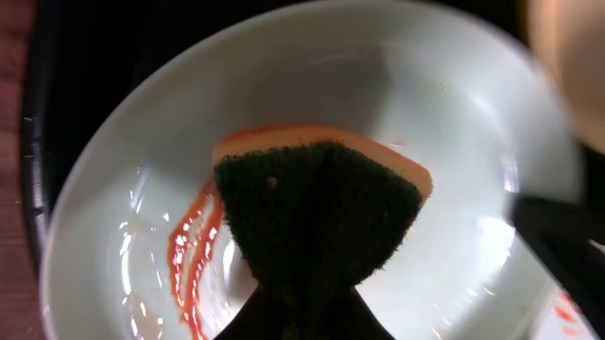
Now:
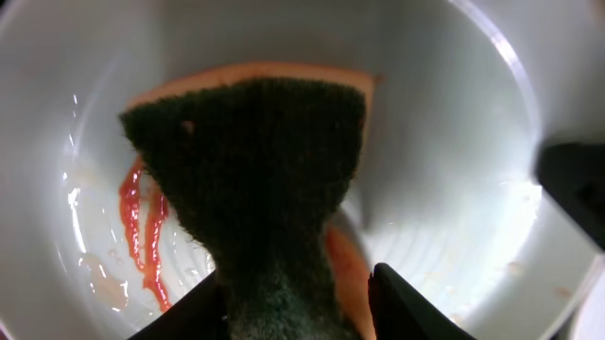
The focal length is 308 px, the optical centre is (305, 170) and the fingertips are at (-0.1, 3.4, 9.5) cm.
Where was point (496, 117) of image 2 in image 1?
[481, 175]
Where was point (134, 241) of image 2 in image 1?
[177, 281]
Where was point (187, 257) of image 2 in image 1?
[223, 293]
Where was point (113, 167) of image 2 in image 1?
[166, 217]
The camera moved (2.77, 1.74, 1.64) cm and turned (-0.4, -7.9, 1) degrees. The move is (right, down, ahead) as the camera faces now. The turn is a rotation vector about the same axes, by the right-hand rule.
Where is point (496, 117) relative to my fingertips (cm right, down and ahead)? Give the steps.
In image 1: (481, 175)
Lens distortion: small
Without the rotation = (481, 175) rotated by (0.4, 7.9, -1) degrees = (543, 169)
Disparity in y = 169 - 117 = 52 px
Pixels from centre = 169 - 170 = -1 px
Depth = (focal length * move down - pixels from centre * move ahead) / disparity = (308 * 1.74 - (-1) * 1.64) / 52 = (535.92 - (-1.64)) / 52 = 537.56 / 52 = 10.3 cm
Right of the camera = (x - centre x) * depth / focal length = (496 - 305) * 10.3 / 308 = 6.4 cm
Down from the camera = (y - centre y) * depth / focal length = (117 - 170) * 10.3 / 308 = -1.8 cm
Offset = (right, down, depth) - fingertips = (6.4, -1.8, 10.3) - (-0.1, 3.4, 9.5) = (6.5, -5.2, 0.8) cm
Between the fingers? no
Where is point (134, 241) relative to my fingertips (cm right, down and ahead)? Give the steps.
In image 1: (177, 281)
Lens distortion: small
Without the rotation = (177, 281) rotated by (0.4, 7.9, -1) degrees = (226, 275)
Disparity in x = 226 - 134 = 92 px
Pixels from centre = 226 - 305 = -79 px
Depth = (focal length * move right - pixels from centre * move ahead) / disparity = (308 * 2.77 - (-79) * 1.64) / 92 = (853.16 - (-129.56)) / 92 = 982.72 / 92 = 10.7 cm
Right of the camera = (x - centre x) * depth / focal length = (134 - 305) * 10.7 / 308 = -5.9 cm
Down from the camera = (y - centre y) * depth / focal length = (241 - 170) * 10.7 / 308 = 2.5 cm
Offset = (right, down, depth) - fingertips = (-5.9, 2.5, 10.7) - (-0.1, 3.4, 9.5) = (-5.8, -0.9, 1.2) cm
Between the fingers? no
